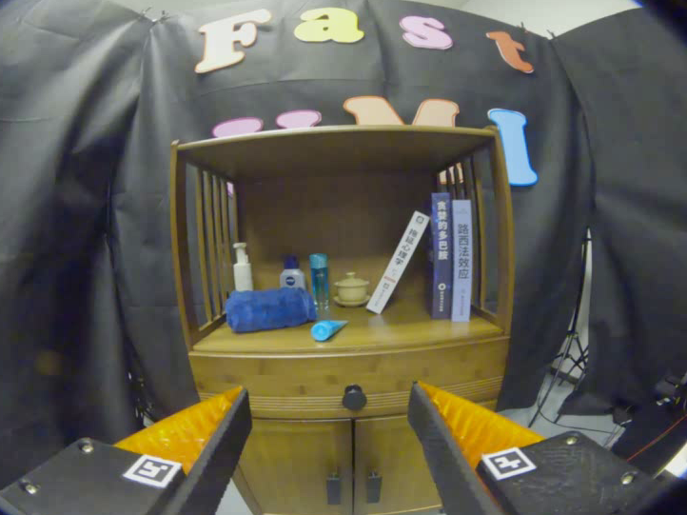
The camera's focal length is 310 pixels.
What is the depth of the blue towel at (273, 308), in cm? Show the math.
True size ≈ 17.0 cm
Opposite edges: (227, 313), (314, 305)
Size in pixels = √((314 − 227)² + (313 − 305)²) = 87 px
Depth = focal length × true size ÷ size in pixels = 310 × 17.0 ÷ 87 = 60.6 cm
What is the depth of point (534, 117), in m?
0.822
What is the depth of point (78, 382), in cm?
56.4
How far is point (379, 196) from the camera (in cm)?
80.1
